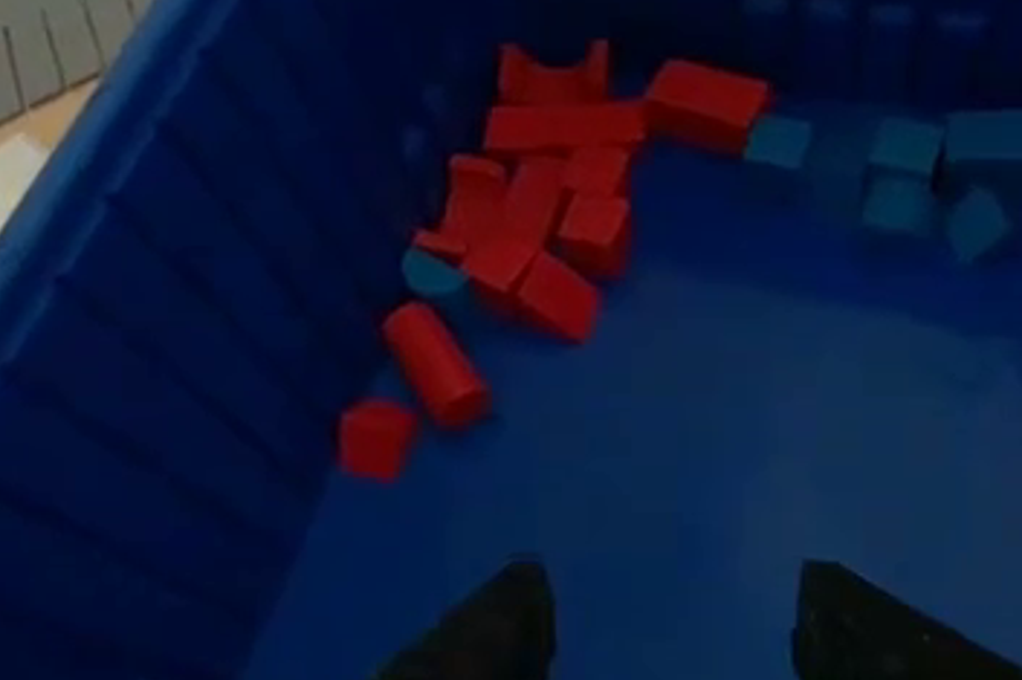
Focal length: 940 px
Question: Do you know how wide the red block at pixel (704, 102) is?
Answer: approximately 3.9 centimeters

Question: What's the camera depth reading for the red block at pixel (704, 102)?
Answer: approximately 48.3 centimeters

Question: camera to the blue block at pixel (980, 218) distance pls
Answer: approximately 44.6 centimeters

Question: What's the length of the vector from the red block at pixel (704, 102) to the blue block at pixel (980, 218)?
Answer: approximately 14.9 centimeters

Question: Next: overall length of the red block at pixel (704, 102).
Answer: approximately 6.0 centimeters

